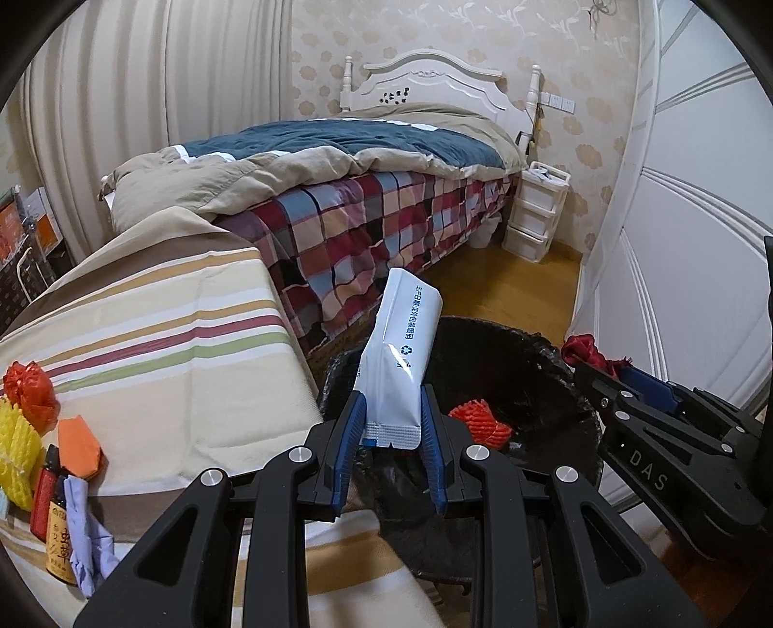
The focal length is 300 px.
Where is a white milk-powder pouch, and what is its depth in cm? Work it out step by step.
Location: (395, 356)
Edges: (362, 353), (427, 363)
Span in the image = √((427 − 362)² + (363 − 353)²) = 66 px
Physical span ≈ 2.8 cm
Distance from the camera = focal length × physical span / span in the image = 300 × 2.8 / 66 = 12.7 cm
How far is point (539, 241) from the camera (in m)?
1.540
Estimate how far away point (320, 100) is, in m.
2.014
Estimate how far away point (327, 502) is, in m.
0.064
